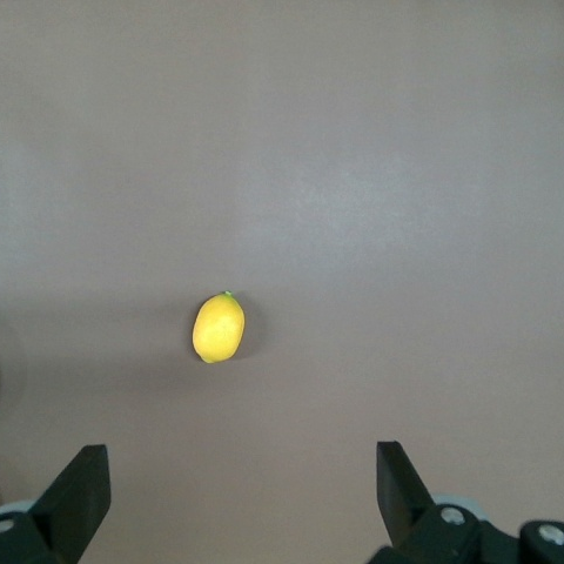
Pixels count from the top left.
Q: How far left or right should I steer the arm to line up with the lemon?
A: 5.2 centimetres to the left
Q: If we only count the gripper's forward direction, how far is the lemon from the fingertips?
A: 39.3 centimetres
